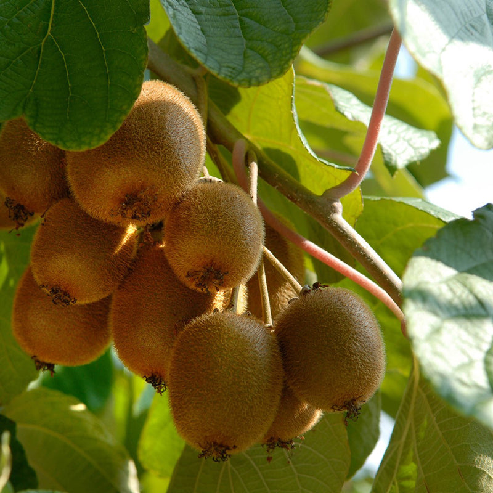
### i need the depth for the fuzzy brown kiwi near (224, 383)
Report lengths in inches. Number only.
16.7

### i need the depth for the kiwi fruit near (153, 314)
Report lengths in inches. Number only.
18.0

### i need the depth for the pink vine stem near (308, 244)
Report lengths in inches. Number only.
19.8

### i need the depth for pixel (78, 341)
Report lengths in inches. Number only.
19.3

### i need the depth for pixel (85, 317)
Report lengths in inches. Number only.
19.3

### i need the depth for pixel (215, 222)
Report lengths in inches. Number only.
17.2

